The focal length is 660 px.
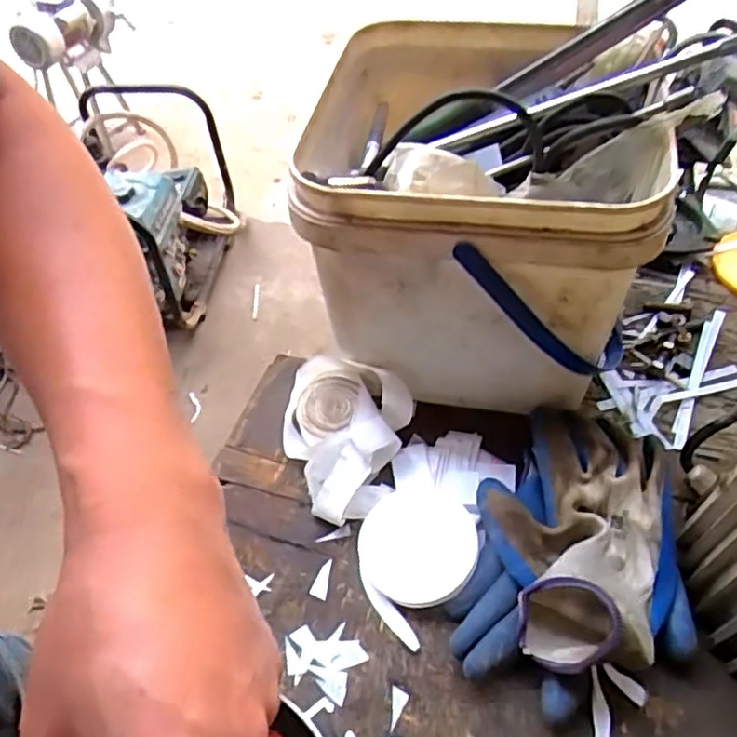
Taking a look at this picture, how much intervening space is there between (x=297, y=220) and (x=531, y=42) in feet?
0.678

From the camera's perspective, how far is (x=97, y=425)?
0.729 feet

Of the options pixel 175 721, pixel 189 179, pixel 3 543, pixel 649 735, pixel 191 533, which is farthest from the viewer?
pixel 189 179

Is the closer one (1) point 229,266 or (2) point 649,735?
(2) point 649,735

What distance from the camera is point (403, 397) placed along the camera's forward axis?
45.5cm

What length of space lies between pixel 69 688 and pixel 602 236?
11.51 inches

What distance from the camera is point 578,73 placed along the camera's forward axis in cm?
43.2

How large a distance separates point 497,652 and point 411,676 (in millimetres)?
54

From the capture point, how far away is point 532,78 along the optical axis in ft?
1.421

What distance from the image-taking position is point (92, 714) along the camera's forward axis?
7.32 inches

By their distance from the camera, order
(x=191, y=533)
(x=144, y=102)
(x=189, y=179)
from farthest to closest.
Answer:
(x=144, y=102) → (x=189, y=179) → (x=191, y=533)

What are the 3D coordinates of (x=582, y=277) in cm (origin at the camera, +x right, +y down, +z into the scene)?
(11.5, -4.9, 35.2)

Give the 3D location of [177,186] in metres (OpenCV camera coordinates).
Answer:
(-0.465, -0.442, 1.595)

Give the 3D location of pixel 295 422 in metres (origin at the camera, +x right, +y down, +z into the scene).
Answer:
(-0.054, 0.040, 0.486)

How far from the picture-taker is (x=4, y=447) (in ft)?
4.601

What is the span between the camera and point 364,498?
45.1 cm

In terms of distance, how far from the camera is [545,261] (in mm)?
345

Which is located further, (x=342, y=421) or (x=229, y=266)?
(x=229, y=266)

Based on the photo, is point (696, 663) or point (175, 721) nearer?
point (175, 721)

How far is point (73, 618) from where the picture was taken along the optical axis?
7.81 inches

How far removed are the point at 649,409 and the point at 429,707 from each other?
0.260m

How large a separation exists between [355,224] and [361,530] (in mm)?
200

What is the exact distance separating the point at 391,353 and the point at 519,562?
0.512 feet
